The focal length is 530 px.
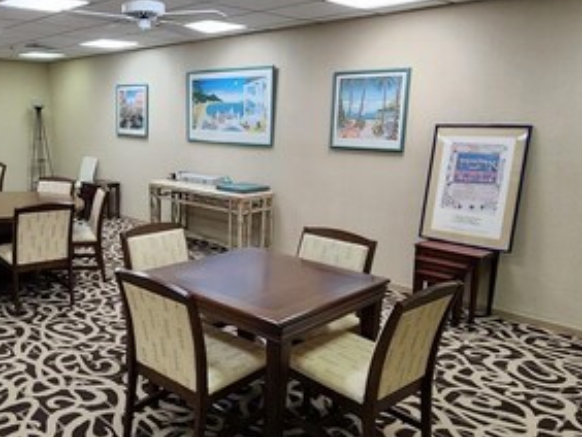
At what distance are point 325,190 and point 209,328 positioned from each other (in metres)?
3.08

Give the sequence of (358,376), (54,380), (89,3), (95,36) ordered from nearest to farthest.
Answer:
(358,376), (54,380), (89,3), (95,36)

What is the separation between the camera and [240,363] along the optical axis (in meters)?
2.55

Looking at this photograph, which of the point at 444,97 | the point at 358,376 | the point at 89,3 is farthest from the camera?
the point at 444,97

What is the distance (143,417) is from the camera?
2811mm

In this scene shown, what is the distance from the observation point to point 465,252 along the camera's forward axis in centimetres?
463

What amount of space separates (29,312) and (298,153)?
127 inches

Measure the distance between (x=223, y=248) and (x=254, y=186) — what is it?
867mm

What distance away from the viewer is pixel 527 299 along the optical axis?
189 inches

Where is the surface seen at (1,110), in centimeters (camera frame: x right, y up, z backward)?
(-497, 185, -814)

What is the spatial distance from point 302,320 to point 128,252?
1276 millimetres

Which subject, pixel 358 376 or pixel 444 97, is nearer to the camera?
pixel 358 376

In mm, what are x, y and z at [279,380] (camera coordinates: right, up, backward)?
(-85, -724, -2435)

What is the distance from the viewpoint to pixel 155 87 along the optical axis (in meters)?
7.12

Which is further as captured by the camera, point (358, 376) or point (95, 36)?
point (95, 36)

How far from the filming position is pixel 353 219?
5.60m

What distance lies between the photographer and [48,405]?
276cm

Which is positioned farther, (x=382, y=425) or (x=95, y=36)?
(x=95, y=36)

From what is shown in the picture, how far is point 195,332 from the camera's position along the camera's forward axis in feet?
7.17

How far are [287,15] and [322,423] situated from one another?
3679mm

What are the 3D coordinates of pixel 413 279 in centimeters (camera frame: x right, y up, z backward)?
(97, -52, -497)

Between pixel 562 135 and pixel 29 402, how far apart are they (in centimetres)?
419

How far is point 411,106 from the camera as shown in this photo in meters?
5.12
